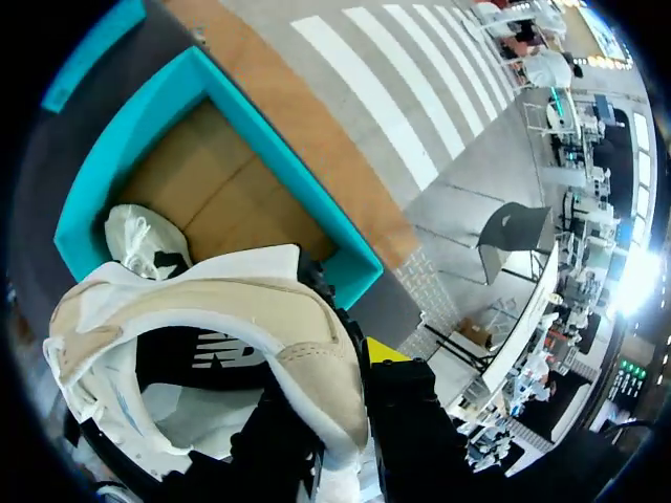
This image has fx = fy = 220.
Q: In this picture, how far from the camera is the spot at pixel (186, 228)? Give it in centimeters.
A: Along the camera's viewing axis, the spot at pixel (186, 228) is 27.1cm out.
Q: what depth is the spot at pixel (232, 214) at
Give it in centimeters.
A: From the viewpoint of this photo, the spot at pixel (232, 214) is 29.8cm away.
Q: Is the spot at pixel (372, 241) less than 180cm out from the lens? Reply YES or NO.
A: YES.
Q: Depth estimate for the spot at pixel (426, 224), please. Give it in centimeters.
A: Relative to the camera, the spot at pixel (426, 224) sits at a depth of 147.1cm.
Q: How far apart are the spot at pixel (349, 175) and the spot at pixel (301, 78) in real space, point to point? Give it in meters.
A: The real-world distance between the spot at pixel (349, 175) and the spot at pixel (301, 78) is approximately 0.639m.
